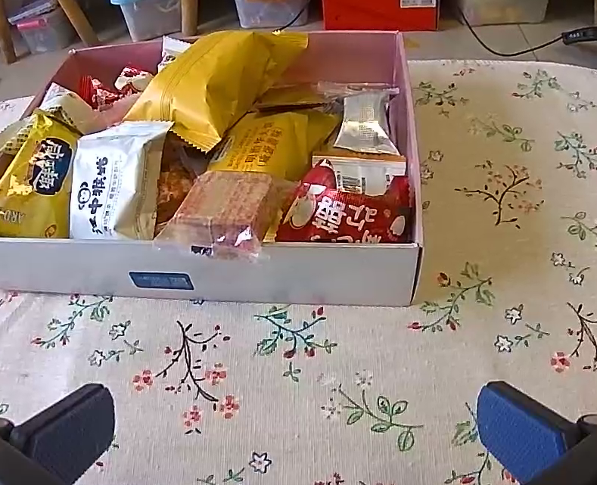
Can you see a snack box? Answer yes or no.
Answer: yes
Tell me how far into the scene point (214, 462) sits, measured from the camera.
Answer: about 23.1 cm
